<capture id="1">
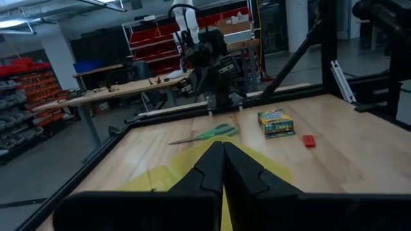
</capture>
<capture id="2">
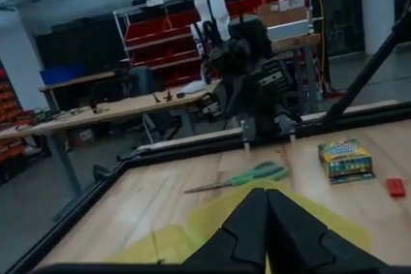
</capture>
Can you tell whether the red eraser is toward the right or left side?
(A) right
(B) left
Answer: A
